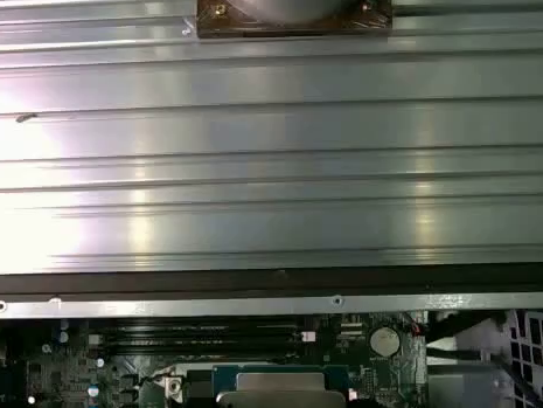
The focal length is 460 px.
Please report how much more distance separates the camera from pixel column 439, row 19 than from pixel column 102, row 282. 8.2 in
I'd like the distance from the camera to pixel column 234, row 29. 15.0 in
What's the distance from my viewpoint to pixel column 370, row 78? 15.2 in
